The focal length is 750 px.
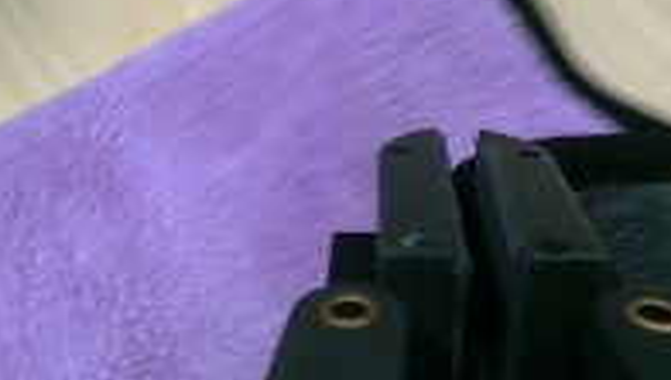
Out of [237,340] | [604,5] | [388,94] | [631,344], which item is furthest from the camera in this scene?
[604,5]

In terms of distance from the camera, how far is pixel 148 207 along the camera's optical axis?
165mm

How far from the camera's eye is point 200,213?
164 millimetres

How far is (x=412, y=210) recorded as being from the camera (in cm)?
8.5

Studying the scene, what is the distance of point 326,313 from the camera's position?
0.073 m

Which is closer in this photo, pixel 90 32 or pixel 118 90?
pixel 118 90

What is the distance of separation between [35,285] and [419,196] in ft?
0.333

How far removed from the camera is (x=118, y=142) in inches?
6.75

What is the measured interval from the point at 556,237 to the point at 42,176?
0.126 m

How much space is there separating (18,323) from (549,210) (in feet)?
0.375

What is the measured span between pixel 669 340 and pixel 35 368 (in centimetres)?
12.2

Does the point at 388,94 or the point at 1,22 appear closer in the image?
the point at 388,94

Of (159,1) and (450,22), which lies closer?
(450,22)

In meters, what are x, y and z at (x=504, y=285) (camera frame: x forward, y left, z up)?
(0.080, -0.018, -0.010)

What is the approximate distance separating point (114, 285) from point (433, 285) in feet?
0.317

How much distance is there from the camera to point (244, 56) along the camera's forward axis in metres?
0.182

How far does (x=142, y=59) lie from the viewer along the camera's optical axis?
184 mm

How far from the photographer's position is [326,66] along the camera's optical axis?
17.7 centimetres

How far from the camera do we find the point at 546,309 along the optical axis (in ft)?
0.248

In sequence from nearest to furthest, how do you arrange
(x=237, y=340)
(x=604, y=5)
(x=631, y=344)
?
(x=631, y=344), (x=237, y=340), (x=604, y=5)

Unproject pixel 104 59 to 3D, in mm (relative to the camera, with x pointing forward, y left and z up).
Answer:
(195, 60, 34)

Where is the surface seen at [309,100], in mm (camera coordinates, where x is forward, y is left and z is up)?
(174, 6, 21)

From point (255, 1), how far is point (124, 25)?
0.038 meters
